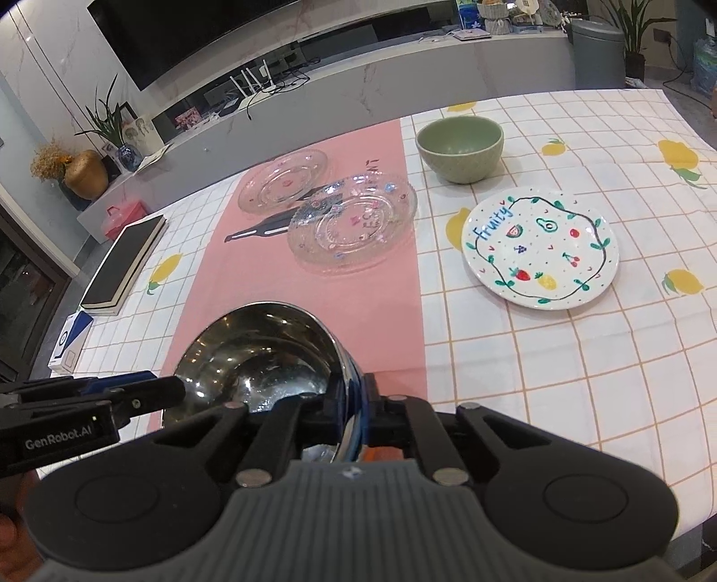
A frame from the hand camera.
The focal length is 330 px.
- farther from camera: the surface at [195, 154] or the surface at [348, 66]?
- The surface at [195, 154].
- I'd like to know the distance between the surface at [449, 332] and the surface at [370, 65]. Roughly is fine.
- 4 feet.
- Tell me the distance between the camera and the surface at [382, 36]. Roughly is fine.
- 4 feet.
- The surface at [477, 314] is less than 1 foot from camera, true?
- Yes.
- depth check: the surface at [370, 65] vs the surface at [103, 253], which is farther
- The surface at [103, 253].
